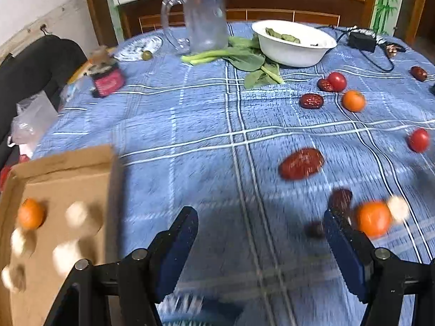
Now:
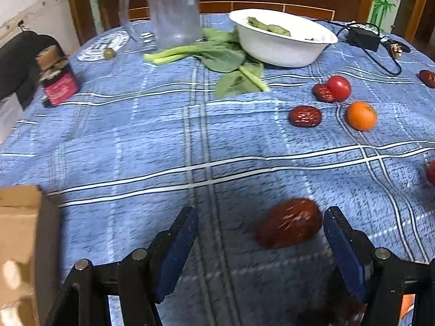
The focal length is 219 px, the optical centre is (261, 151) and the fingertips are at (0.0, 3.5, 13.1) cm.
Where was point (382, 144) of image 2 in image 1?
[370, 121]
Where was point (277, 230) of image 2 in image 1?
[293, 168]
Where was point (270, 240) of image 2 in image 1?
[288, 174]
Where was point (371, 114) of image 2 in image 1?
[360, 99]
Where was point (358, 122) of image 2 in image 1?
[351, 105]
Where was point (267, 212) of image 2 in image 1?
[287, 157]
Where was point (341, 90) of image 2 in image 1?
[339, 83]
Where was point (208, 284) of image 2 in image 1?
[247, 205]
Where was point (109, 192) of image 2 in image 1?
[168, 152]
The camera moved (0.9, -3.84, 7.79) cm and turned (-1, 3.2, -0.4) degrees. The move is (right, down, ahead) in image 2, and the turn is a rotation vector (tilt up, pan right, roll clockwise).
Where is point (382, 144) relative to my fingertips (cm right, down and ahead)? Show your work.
In image 1: (370, 121)
Lens distortion: significant, but it mostly cancels in the depth
Without the rotation = (370, 121) rotated by (1, -3.2, 0.4) degrees = (356, 119)
Parallax in x = 356 - 382 = -26 px
Pixels from centre = 356 - 261 = 95 px
Depth = (focal length * move right - pixels from centre * move ahead) / parallax = (219 * 0.9 - 95 * 7.79) / (-26) = (197.1 - 740.05) / (-26) = -542.95 / (-26) = 20.9 cm
Right of the camera ~ 13.0 cm
Down from the camera ~ -0.8 cm
From the fingertips = (right, down, depth) - fingertips = (13.0, -0.8, 20.9) - (0.0, 3.5, 13.1) = (13.0, -4.3, 7.8) cm
Is that point where the fingertips would close? no
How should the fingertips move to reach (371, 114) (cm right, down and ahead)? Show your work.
In image 1: (360, 99)
Lens distortion: too large to triangulate
Depth by eye ~ 20.3 cm
Right of the camera ~ 11.4 cm
Down from the camera ~ -3.9 cm
From the fingertips = (right, down, depth) - fingertips = (11.4, -3.9, 20.3) - (0.0, 3.5, 13.1) = (11.4, -7.4, 7.2) cm
Is that point where the fingertips would close? no
